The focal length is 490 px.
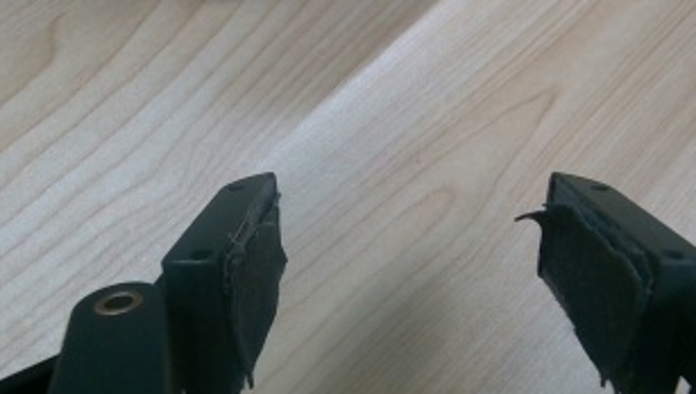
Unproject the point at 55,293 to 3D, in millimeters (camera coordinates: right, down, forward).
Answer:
(-81, 27, 139)

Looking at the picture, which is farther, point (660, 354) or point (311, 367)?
point (311, 367)

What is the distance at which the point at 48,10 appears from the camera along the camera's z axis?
6.72 inches

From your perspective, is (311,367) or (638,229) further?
(311,367)

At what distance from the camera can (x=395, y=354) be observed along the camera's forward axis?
5.16 inches

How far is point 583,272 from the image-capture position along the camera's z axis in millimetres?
87

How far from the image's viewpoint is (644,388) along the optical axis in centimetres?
7.5

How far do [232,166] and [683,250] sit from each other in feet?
0.386

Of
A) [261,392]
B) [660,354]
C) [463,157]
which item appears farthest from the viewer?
[463,157]

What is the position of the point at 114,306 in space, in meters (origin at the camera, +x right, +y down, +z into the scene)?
(-0.034, 0.016, 0.074)

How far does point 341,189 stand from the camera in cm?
14.7

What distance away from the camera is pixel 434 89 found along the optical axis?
15.8cm

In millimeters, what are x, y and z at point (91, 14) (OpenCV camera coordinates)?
(-84, -60, 170)

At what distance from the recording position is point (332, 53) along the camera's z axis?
163 mm

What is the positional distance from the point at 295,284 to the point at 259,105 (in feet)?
0.190

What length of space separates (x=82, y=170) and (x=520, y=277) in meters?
0.132

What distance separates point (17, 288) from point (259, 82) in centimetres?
9.1

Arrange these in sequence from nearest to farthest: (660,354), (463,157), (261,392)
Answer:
1. (660,354)
2. (261,392)
3. (463,157)

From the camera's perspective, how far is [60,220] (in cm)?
14.6

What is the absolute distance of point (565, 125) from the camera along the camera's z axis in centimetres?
15.2

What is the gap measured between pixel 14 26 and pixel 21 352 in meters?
0.106

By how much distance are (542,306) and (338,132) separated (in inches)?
3.11

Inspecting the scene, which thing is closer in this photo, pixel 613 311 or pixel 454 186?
pixel 613 311
